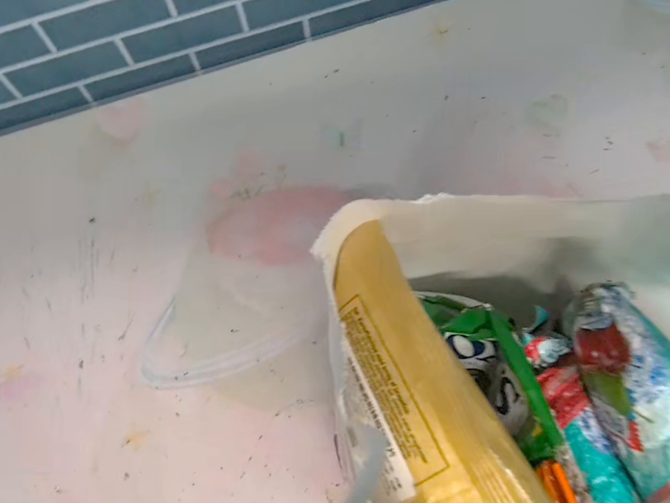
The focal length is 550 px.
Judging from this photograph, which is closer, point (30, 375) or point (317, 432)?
point (317, 432)

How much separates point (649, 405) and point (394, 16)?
49.1cm

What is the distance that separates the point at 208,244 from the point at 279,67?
0.642 feet

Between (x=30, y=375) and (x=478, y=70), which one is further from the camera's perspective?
(x=478, y=70)

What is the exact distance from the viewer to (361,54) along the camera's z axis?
1.938 ft

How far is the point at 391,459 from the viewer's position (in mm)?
197

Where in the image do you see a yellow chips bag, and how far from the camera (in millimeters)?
[448, 442], 192 millimeters

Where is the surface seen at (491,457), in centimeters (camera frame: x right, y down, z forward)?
(5.4, 6.8, 19.1)

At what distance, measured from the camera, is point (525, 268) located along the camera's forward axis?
0.247 m

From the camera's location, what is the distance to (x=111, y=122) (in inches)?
23.24

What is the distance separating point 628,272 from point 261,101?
0.421 meters

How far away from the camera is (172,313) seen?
500mm

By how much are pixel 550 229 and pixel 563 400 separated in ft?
0.239

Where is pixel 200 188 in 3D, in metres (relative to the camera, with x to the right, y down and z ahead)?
(-0.135, -0.054, 0.548)

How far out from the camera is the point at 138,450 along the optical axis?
0.456 metres

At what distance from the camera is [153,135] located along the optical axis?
57.8cm

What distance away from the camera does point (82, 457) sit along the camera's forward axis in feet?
1.504

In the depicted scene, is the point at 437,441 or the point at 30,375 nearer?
the point at 437,441
